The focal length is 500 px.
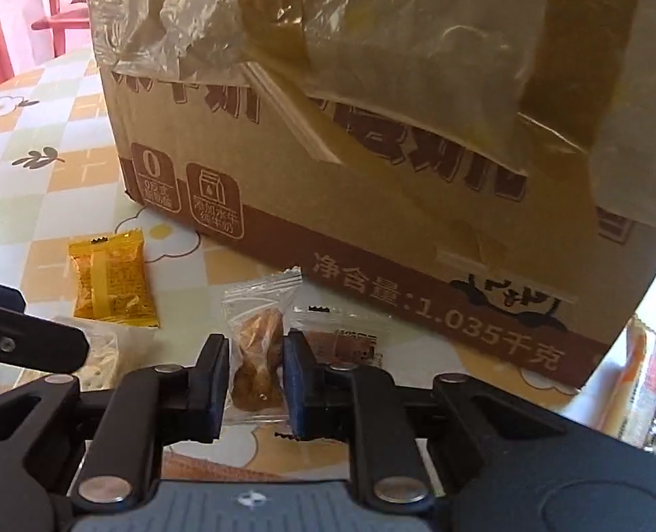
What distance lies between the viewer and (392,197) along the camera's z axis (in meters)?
0.20

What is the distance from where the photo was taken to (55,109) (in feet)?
1.33

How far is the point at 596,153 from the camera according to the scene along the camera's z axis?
0.477ft

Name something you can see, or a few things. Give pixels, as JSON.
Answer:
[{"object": "clear snack packet", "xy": [255, 351]}]

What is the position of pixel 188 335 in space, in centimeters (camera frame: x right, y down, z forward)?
(-6.6, 3.4, 23.5)

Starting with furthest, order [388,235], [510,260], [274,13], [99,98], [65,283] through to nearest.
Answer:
[99,98] → [65,283] → [388,235] → [510,260] → [274,13]

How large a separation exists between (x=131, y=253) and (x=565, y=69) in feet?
0.73

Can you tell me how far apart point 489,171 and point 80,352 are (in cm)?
15.8

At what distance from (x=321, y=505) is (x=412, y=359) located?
0.584ft

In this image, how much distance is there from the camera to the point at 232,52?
187 mm

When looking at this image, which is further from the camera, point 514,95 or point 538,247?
point 538,247

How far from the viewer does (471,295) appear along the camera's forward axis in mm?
211

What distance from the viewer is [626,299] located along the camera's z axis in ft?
0.57

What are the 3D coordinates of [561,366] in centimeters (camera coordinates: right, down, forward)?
(10.7, 4.6, 20.8)

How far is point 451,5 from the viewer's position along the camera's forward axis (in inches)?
5.44

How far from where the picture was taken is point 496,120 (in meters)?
0.15

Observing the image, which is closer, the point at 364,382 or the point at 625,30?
the point at 364,382

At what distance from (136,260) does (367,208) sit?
0.419ft
